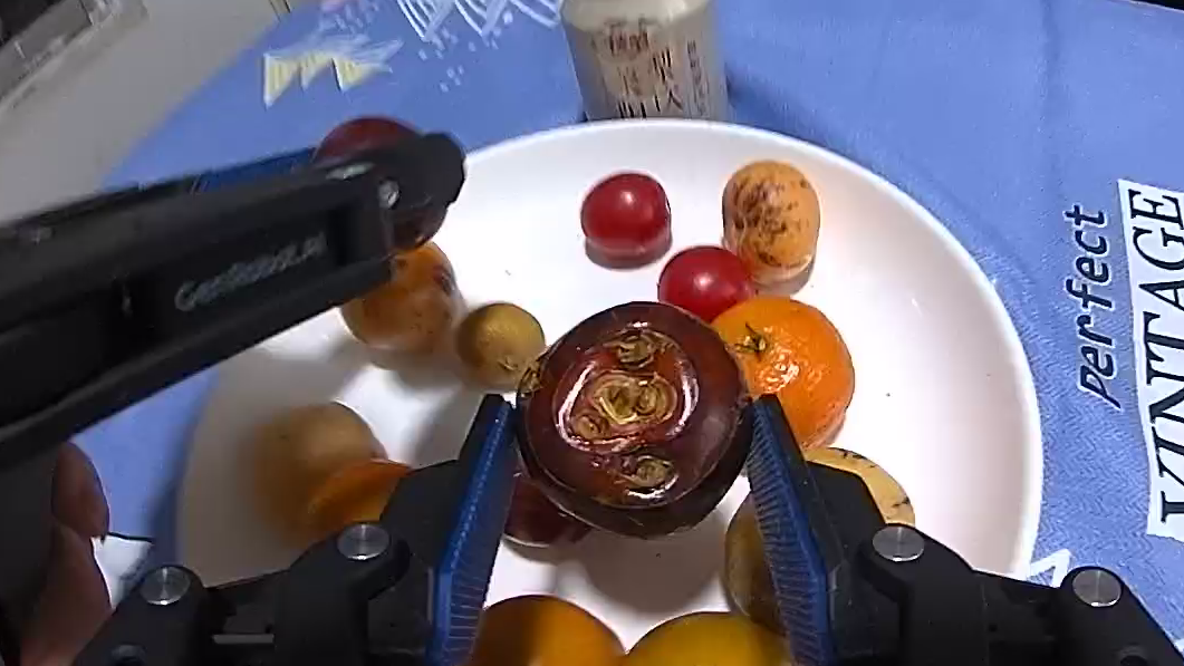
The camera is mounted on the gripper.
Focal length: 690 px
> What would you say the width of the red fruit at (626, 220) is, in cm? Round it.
3 cm
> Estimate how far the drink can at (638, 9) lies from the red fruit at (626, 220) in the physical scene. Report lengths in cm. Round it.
8 cm
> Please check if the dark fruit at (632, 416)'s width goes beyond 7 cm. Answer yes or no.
No
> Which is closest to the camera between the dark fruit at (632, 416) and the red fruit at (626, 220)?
The dark fruit
